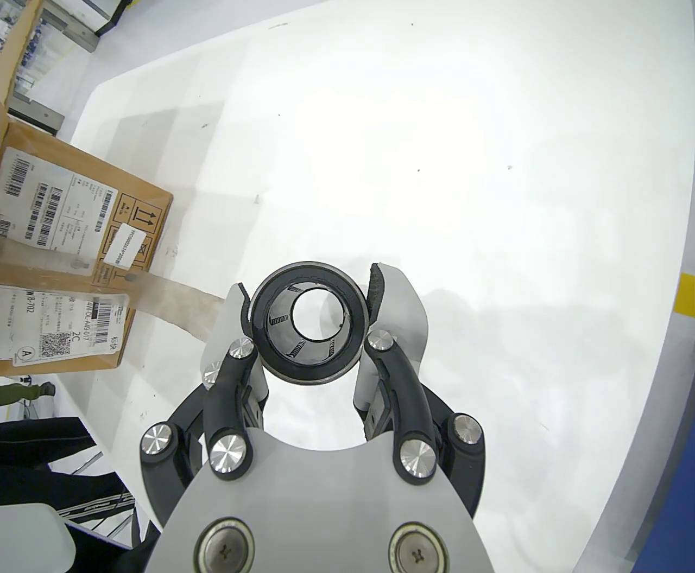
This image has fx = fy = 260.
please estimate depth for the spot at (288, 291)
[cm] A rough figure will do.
~11 cm
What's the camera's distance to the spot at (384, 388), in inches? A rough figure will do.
~3 in
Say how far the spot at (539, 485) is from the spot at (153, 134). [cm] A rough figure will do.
~56 cm
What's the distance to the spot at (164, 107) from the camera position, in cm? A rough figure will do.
~37 cm
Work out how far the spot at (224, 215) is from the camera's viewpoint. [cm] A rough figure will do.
~27 cm
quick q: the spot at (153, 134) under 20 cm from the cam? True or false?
false
